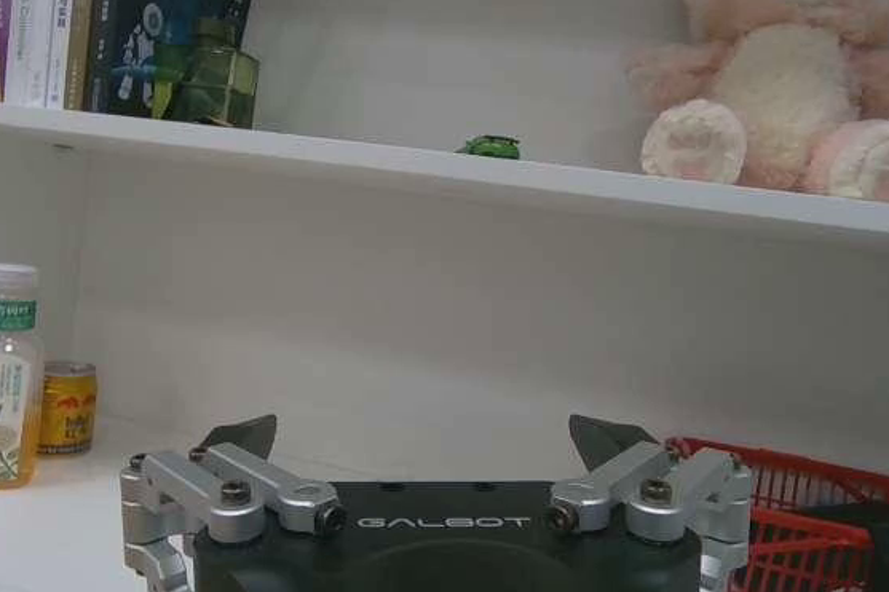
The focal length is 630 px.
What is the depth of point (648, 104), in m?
0.552
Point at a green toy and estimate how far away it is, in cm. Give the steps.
Position in the image: (489, 146)
Opposite edges: (465, 144), (519, 148)
Span in the image = √((519 - 465)² + (148 - 144)²) = 54 px
True span ≈ 4.3 cm
Distance = focal length · true span / span in the image = 630 · 4.3 / 54 = 50.2 cm
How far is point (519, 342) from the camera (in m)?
0.678
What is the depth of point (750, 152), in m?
0.491
